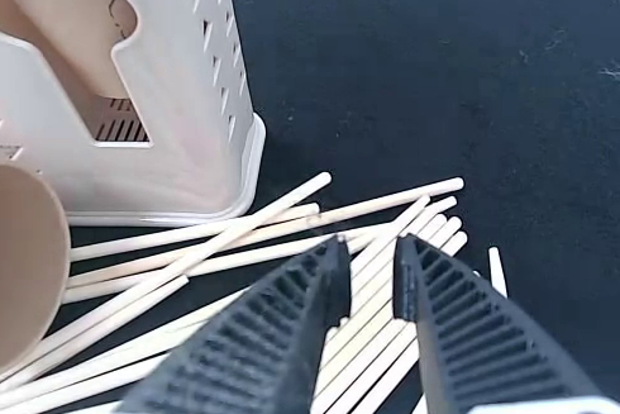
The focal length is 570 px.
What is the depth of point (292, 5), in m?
0.329
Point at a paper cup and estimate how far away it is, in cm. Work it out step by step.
Position in the image: (31, 227)
Edges: (30, 174), (30, 350)
Apparent span = 350 - 174 = 176 px
True span ≈ 5.9 cm
Depth = focal length · true span / apparent span = 570 · 5.9 / 176 = 19.1 cm
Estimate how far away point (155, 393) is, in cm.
8.4
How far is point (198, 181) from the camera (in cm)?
22.5
